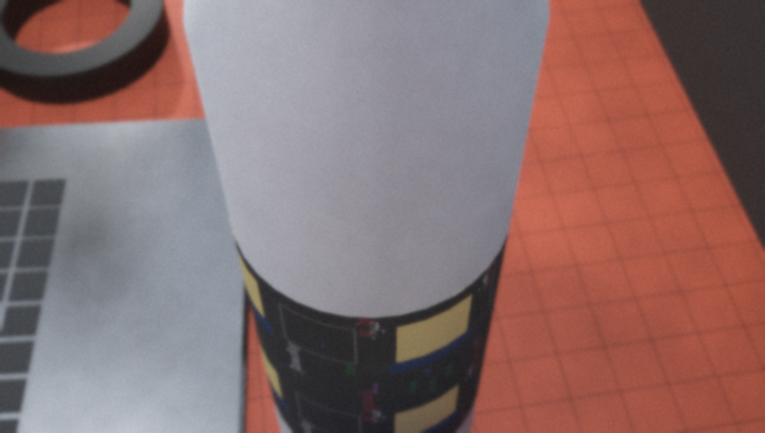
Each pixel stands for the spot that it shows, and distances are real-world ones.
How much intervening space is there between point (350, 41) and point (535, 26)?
47 mm

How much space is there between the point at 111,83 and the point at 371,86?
36.5 cm

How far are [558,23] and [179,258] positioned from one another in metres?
0.28

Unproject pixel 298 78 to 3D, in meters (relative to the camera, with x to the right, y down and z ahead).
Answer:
(-0.018, -0.029, 0.186)

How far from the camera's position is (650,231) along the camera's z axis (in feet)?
1.51

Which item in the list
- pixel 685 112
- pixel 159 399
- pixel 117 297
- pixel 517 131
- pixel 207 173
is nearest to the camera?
pixel 517 131

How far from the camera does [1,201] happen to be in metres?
0.45

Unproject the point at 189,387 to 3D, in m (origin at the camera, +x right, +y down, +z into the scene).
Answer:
(-0.085, 0.076, 0.394)

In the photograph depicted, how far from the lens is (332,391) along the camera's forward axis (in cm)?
29.5

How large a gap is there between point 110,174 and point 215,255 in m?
0.08

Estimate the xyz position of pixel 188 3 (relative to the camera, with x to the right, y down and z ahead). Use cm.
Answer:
(-4.5, -5.0, 20.9)

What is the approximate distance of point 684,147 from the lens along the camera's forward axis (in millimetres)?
493

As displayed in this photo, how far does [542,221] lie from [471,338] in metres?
0.18

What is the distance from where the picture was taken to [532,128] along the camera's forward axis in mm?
502

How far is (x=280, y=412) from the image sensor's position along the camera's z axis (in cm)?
35.3

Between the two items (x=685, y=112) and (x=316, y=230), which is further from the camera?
(x=685, y=112)

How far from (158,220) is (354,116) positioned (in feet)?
0.93

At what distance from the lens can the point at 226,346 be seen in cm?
40.6

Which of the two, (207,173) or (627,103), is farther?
(627,103)

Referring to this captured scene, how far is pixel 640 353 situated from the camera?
1.370 feet

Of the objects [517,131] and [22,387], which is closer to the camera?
[517,131]

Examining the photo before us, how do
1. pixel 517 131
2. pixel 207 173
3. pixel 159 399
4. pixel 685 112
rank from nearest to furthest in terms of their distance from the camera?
pixel 517 131, pixel 159 399, pixel 207 173, pixel 685 112

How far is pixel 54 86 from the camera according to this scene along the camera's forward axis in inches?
19.71
